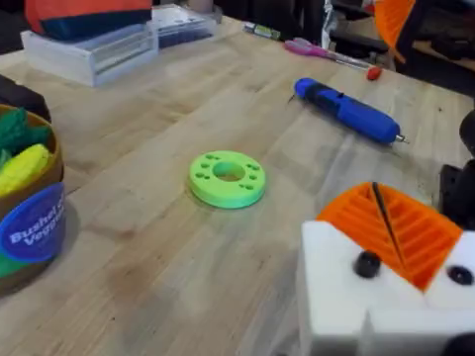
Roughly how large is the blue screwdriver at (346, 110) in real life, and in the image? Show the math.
True size ~ 21.8 cm
Opposite edges: (294, 84), (405, 140)
Size in pixels = sqrt((405 - 294)**2 + (140 - 84)**2) = 124 px
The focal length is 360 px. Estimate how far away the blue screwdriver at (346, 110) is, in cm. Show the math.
Distance = focal length * true size / size in pixels = 360 * 21.8 / 124 = 63.3 cm
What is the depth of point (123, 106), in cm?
52.0
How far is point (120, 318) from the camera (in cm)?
27.9
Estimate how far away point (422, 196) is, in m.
0.496
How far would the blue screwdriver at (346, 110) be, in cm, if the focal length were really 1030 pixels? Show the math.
Distance = focal length * true size / size in pixels = 1030 * 21.8 / 124 = 181.1 cm
